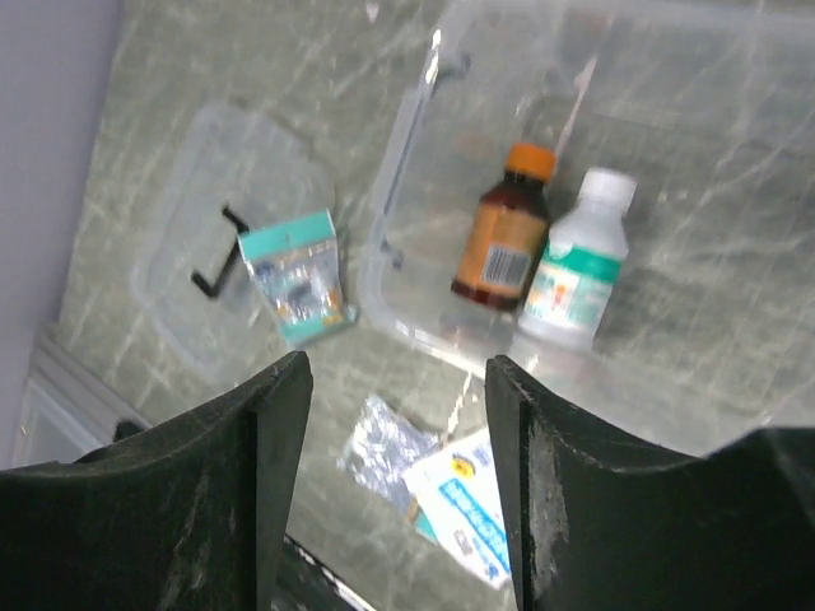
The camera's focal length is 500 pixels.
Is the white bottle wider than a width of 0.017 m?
Yes

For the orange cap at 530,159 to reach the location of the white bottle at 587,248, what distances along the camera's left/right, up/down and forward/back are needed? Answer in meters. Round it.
Right 0.03 m; down 0.05 m; back 0.02 m

